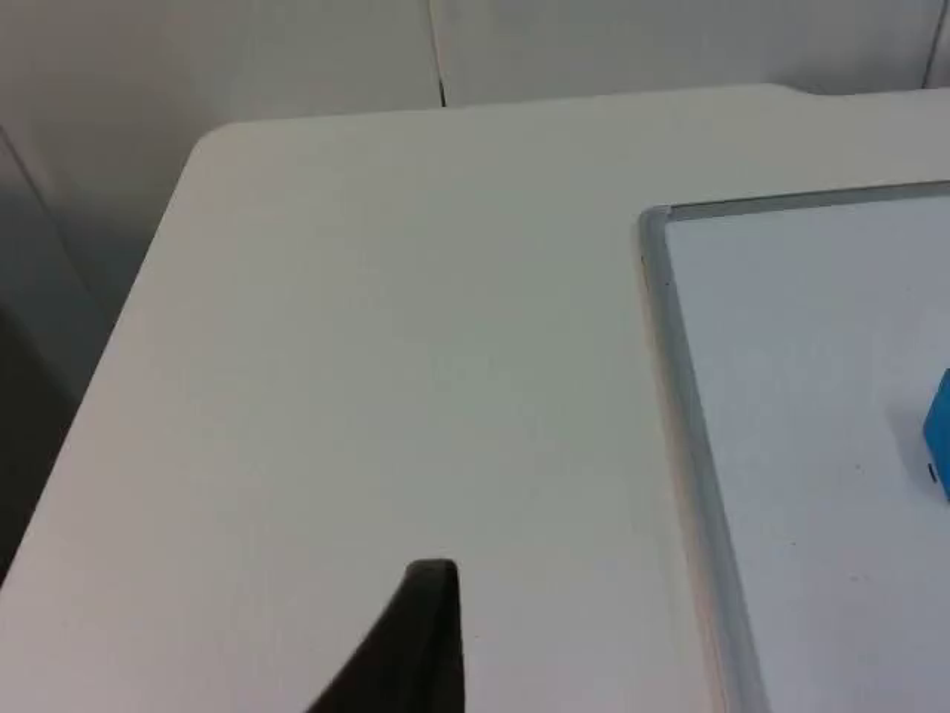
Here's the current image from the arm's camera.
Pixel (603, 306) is 0.0 cm above the tabletop.
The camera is 39.3 cm above the tabletop.
